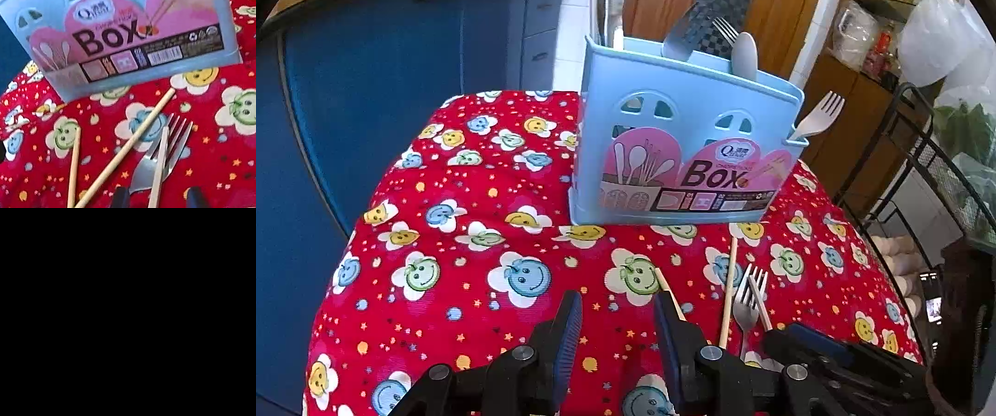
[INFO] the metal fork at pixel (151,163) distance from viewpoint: 0.150 metres.
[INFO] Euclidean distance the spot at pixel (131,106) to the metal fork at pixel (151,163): 0.054 metres.
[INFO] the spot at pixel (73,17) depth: 0.172 metres.
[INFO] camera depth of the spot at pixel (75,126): 0.201 metres.
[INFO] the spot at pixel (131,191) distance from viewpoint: 0.142 metres.
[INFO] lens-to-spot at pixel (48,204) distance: 0.162 metres.
